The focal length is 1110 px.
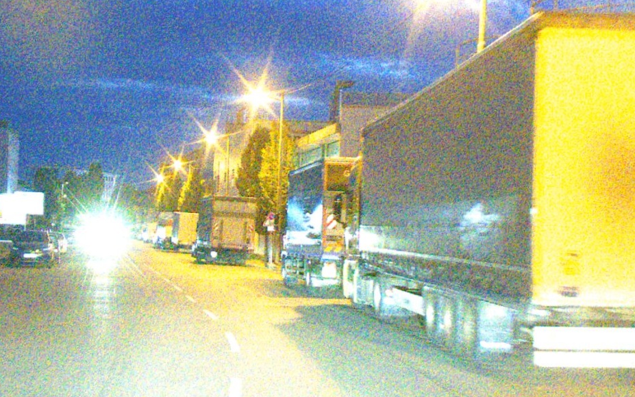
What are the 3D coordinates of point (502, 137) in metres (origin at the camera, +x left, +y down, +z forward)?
(-2.29, -0.71, 13.86)

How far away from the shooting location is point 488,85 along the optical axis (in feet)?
40.6

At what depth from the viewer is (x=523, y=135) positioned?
12800 millimetres

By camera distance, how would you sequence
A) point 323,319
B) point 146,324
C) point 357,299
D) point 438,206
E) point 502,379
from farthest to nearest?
point 357,299
point 323,319
point 146,324
point 438,206
point 502,379

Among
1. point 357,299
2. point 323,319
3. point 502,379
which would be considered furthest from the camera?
point 357,299

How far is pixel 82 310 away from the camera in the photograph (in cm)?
2293

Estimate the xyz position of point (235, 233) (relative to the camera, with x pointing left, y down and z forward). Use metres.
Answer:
(4.84, 1.99, 64.66)

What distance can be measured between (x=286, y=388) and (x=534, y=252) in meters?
3.04

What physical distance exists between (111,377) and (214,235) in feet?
171

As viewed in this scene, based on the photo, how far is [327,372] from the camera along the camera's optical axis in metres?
13.0

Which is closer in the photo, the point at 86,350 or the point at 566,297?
the point at 566,297

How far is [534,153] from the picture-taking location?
12.2 meters

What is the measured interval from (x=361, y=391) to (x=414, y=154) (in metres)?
8.76

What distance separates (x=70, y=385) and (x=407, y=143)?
10411 mm

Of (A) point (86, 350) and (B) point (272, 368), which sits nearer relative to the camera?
(B) point (272, 368)

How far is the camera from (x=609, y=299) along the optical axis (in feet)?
40.0

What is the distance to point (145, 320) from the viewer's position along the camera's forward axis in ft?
66.0

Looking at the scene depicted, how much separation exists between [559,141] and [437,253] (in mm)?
5382

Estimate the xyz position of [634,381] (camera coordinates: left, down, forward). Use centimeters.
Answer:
(-362, 200, 1273)

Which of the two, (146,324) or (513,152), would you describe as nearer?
(513,152)

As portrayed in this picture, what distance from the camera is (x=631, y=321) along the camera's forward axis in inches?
491

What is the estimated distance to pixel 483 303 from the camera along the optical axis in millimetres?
14649

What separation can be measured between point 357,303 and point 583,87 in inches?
596
